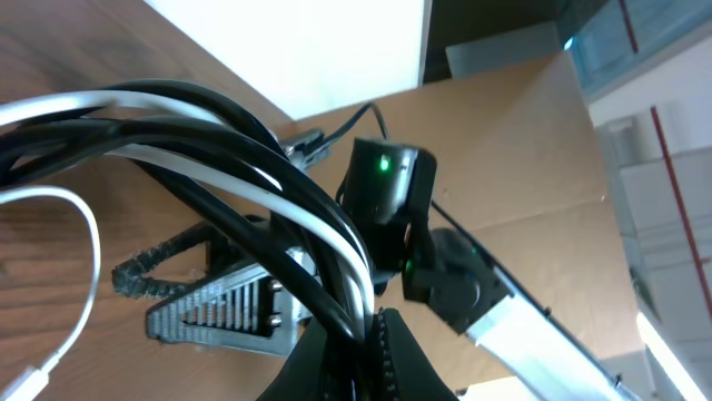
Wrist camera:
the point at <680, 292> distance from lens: 2241 mm.
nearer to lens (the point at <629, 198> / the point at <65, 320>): The point at <65, 320>.
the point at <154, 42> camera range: 439 mm.
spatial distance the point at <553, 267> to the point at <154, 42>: 962 mm.
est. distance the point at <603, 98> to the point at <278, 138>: 2859 mm.
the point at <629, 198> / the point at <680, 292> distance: 673 mm.
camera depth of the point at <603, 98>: 2727 mm.
